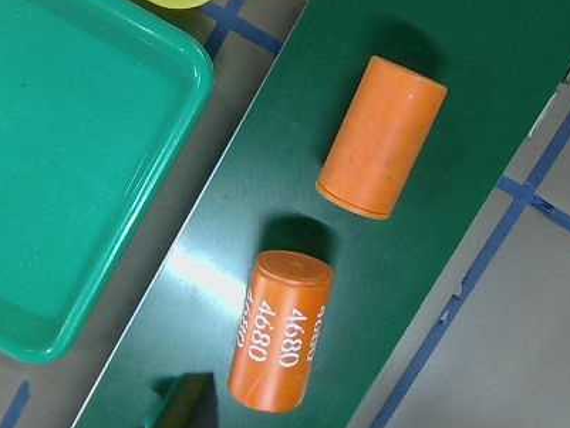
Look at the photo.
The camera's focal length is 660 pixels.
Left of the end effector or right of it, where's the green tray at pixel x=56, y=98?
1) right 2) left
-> 2
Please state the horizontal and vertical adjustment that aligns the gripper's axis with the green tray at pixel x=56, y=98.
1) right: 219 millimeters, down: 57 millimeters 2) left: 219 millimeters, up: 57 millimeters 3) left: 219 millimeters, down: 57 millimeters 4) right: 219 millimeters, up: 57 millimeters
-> 2
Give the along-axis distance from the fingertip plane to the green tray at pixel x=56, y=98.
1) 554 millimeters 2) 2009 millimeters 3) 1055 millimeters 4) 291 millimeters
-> 4
